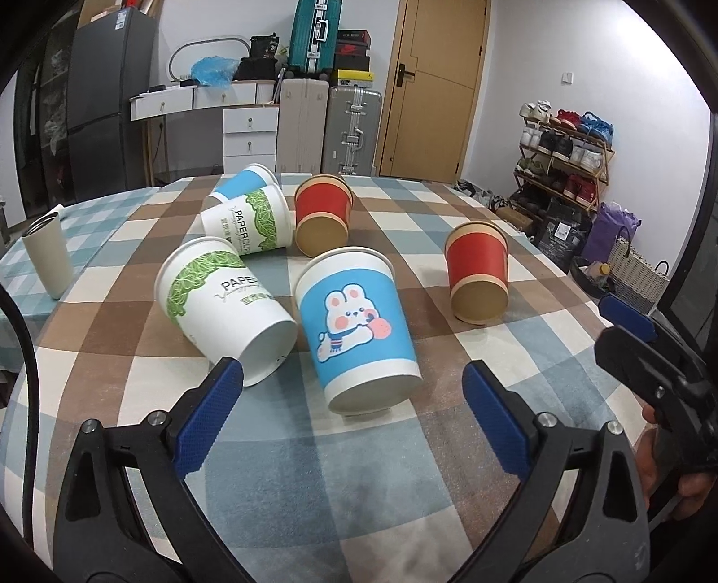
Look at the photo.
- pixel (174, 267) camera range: 6.6 in
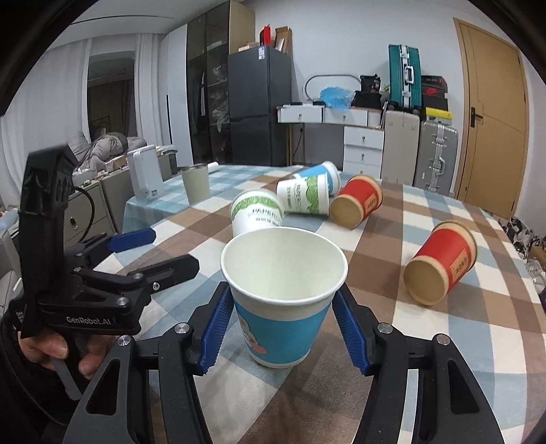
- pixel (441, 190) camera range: 55.0 in
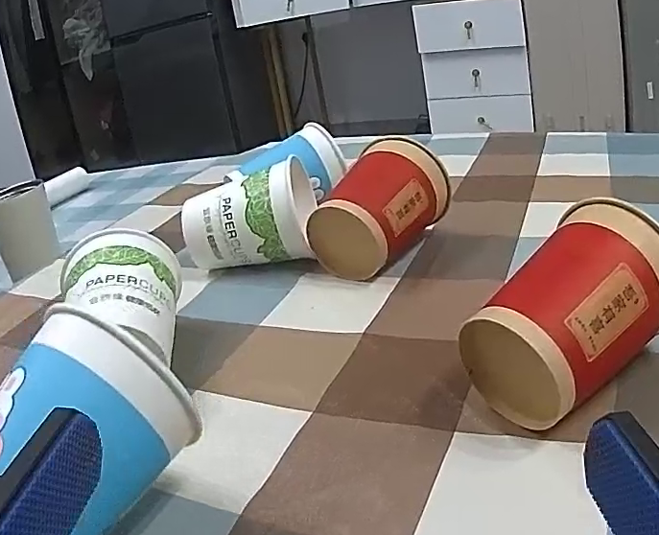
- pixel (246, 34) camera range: 91.7 in
